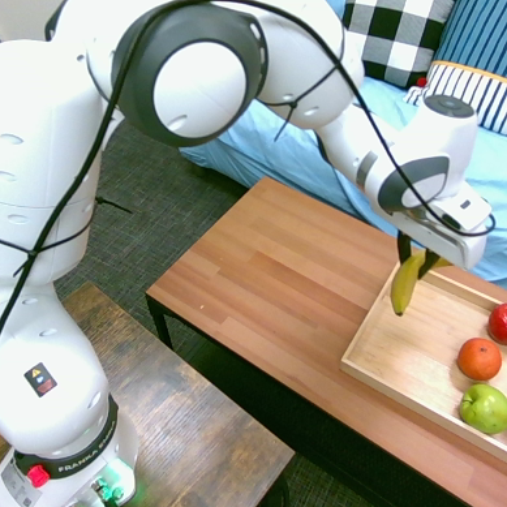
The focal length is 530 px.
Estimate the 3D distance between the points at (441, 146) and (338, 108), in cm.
23.9
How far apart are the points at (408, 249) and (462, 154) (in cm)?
25.1
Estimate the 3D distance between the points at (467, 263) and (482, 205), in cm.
9.6
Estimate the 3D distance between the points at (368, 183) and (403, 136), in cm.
7.7
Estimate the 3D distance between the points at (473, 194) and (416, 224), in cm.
10.6
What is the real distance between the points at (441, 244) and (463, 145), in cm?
19.2
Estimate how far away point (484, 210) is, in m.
0.774
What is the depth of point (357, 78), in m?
0.520
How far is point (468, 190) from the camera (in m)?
0.790
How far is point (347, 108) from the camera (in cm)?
52.7
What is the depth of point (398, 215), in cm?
88.4
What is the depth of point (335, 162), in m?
0.763
